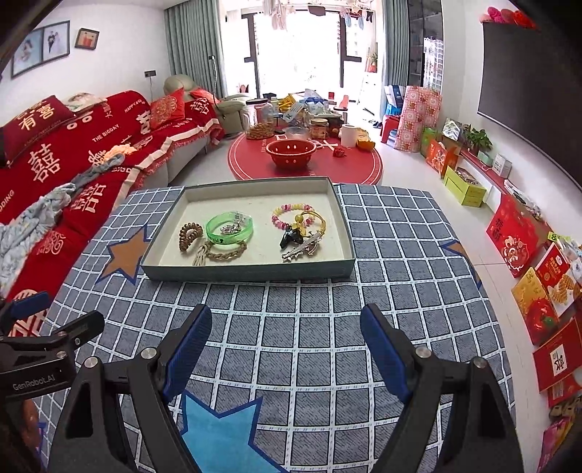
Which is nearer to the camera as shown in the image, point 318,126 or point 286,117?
point 318,126

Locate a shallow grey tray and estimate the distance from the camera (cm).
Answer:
(251, 270), 26.7 cm

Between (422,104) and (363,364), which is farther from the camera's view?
(422,104)

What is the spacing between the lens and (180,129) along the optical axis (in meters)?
1.451

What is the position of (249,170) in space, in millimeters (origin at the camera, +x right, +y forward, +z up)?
(-130, 783, 288)

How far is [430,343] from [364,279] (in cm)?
12.1

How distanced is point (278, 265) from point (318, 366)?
0.402 ft

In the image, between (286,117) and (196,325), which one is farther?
(286,117)

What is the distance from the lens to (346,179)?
70.0cm

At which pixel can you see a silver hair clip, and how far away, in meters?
[303,249], 0.308 meters

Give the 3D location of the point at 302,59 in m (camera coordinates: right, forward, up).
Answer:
(0.337, 3.227, 3.734)

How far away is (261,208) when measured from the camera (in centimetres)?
39.2

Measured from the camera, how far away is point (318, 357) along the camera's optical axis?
21.0 cm

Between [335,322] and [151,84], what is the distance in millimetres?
3209

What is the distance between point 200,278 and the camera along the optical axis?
27.9 centimetres

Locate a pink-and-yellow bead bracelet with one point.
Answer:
(293, 215)

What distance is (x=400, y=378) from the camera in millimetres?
62

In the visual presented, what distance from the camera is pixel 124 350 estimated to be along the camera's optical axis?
0.688ft

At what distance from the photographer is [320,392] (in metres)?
0.183

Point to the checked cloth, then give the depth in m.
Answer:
(327, 327), 0.235 m

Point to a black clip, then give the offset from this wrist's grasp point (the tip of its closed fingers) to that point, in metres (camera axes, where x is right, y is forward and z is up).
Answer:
(291, 236), offset (0.008, 0.189, 0.053)

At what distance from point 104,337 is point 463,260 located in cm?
55.7

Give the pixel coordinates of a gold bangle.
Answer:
(317, 218)
